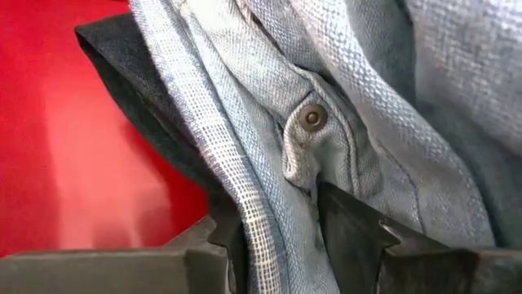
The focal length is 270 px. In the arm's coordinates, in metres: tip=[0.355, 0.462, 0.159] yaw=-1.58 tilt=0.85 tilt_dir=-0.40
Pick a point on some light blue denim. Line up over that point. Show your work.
Light blue denim: pixel (280, 240)
Spot straight below the gripper: (287, 195)
Offset right in the picture: about -0.011 m
Offset up in the picture: about -0.019 m
Picture right, in the arm's axes = (cos(yaw), sin(yaw)) = (cos(-1.58), sin(-1.58)) = (-0.009, -1.000)
Picture up, in the arm's axes = (-sin(yaw), cos(yaw)) = (1.000, -0.009)
Move = offset right * picture right + offset up * picture up = -0.011 * (-0.009, -1.000) + (-0.019) * (1.000, -0.009) = (-0.019, 0.011) m
Target = tip + move = (0.355, 0.462) + (-0.019, 0.011) = (0.336, 0.473) m
Distance to move = sqrt((-0.019)^2 + 0.011^2) = 0.022 m
Lined up to begin with (within 0.02 m)? 0.022 >= 0.02, so no
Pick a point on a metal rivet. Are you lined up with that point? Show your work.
Metal rivet: pixel (311, 117)
Spot straight below the gripper: (287, 195)
Offset right in the picture: about -0.004 m
Offset up in the picture: about 0.021 m
Picture right, in the arm's axes = (cos(yaw), sin(yaw)) = (cos(-1.58), sin(-1.58)) = (-0.009, -1.000)
Picture up, in the arm's axes = (-sin(yaw), cos(yaw)) = (1.000, -0.009)
Move = offset right * picture right + offset up * picture up = -0.004 * (-0.009, -1.000) + 0.021 * (1.000, -0.009) = (0.021, 0.004) m
Target = tip + move = (0.355, 0.462) + (0.021, 0.004) = (0.376, 0.466) m
Distance to move = sqrt(0.021^2 + 0.004^2) = 0.021 m
Lined up (within 0.02 m)? 0.021 >= 0.02, so no
